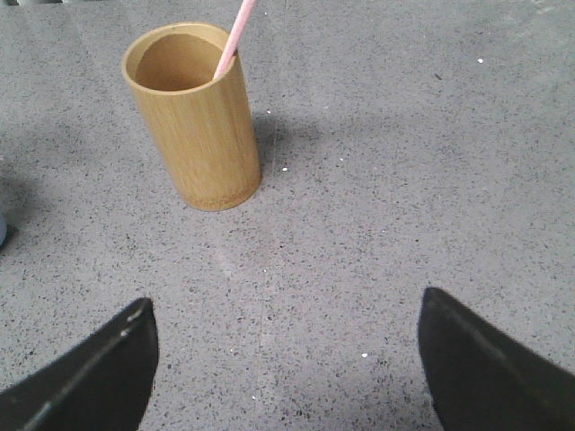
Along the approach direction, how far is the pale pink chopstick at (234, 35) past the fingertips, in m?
Around 0.206 metres.
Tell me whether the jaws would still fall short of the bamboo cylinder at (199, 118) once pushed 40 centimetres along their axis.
Nope.
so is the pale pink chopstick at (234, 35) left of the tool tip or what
Yep.
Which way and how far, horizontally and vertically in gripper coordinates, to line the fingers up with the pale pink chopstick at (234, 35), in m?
Left: 0.036 metres, then up: 0.073 metres.
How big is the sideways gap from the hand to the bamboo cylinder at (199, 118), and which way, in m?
Left: 0.061 metres.
